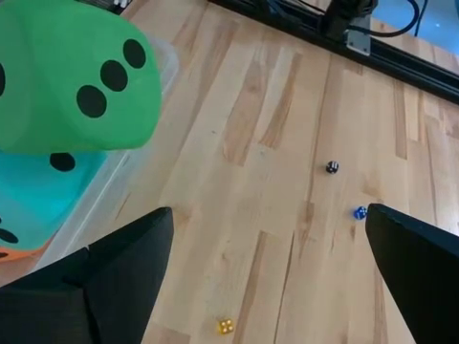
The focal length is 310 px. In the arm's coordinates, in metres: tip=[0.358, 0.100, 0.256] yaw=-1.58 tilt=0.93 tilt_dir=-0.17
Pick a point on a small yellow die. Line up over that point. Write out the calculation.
Small yellow die: at (225, 324)
Going straight down, the gripper lands at: (205, 317)
Gap right in the picture ≈ 0.022 m
Gap up in the picture ≈ -0.006 m
Picture right, in the arm's axes = (cos(yaw), sin(yaw)) = (cos(-1.58), sin(-1.58)) = (-0.009, -1.000)
Picture up, in the arm's axes = (-sin(yaw), cos(yaw)) = (1.000, -0.009)
Move = gap right * picture right + gap up * picture up = 0.022 * (-0.009, -1.000) + (-0.006) * (1.000, -0.009) = (-0.006, -0.022) m
Target = tip + move = (0.358, 0.100) + (-0.006, -0.022) = (0.352, 0.078) m
Distance to move = sqrt((-0.006)^2 + (-0.022)^2) = 0.023 m
Lined up to begin with (within 0.02 m)? 0.023 >= 0.02, so no
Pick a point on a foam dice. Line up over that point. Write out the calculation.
Foam dice: at (65, 76)
Going straight down, the gripper lands at: (205, 317)
Gap right in the picture ≈ -0.095 m
Gap up in the picture ≈ 0.072 m
Picture right, in the arm's axes = (cos(yaw), sin(yaw)) = (cos(-1.58), sin(-1.58)) = (-0.009, -1.000)
Picture up, in the arm's axes = (-sin(yaw), cos(yaw)) = (1.000, -0.009)
Move = gap right * picture right + gap up * picture up = -0.095 * (-0.009, -1.000) + 0.072 * (1.000, -0.009) = (0.073, 0.094) m
Target = tip + move = (0.358, 0.100) + (0.073, 0.094) = (0.431, 0.194) m
Distance to move = sqrt(0.073^2 + 0.094^2) = 0.119 m
Lined up to begin with (within 0.02 m)? 0.119 >= 0.02, so no
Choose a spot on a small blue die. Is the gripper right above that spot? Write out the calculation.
Small blue die: at (359, 213)
Going straight down, the gripper lands at: (205, 317)
Gap right in the picture ≈ 0.207 m
Gap up in the picture ≈ 0.139 m
Picture right, in the arm's axes = (cos(yaw), sin(yaw)) = (cos(-1.58), sin(-1.58)) = (-0.009, -1.000)
Picture up, in the arm's axes = (-sin(yaw), cos(yaw)) = (1.000, -0.009)
Move = gap right * picture right + gap up * picture up = 0.207 * (-0.009, -1.000) + 0.139 * (1.000, -0.009) = (0.137, -0.208) m
Target = tip + move = (0.358, 0.100) + (0.137, -0.208) = (0.495, -0.108) m
Distance to move = sqrt(0.137^2 + (-0.208)^2) = 0.249 m
Lined up (within 0.02 m)? 0.249 >= 0.02, so no
